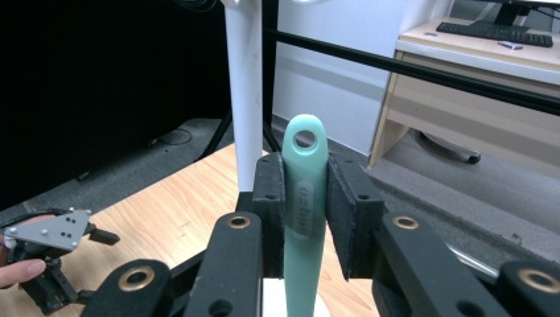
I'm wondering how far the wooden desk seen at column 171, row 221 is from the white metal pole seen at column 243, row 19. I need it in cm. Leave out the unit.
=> 48.4
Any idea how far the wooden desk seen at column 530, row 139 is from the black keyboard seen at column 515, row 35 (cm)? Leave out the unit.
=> 44.5
